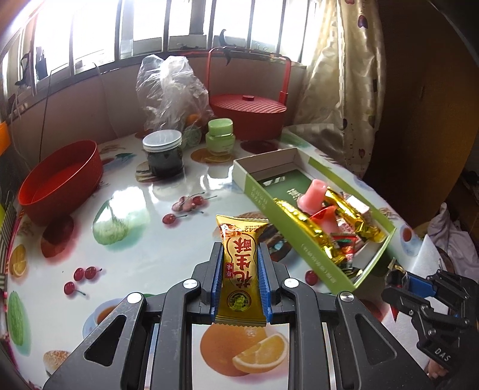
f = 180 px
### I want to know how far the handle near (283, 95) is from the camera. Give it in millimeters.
467mm.

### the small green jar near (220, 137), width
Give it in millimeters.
56mm.

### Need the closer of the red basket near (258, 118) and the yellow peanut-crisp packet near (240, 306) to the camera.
The yellow peanut-crisp packet.

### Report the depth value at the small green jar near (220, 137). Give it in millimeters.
339mm.

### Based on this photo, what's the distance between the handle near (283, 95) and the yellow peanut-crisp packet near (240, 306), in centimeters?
54.2cm.

